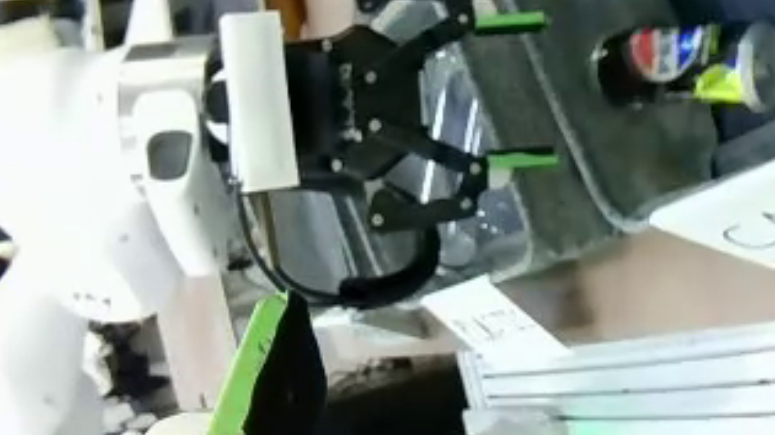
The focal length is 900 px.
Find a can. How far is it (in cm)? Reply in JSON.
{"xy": [697, 62], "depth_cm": 49.3}
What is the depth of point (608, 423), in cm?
95.4
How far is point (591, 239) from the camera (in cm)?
64.6
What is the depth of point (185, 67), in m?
0.411
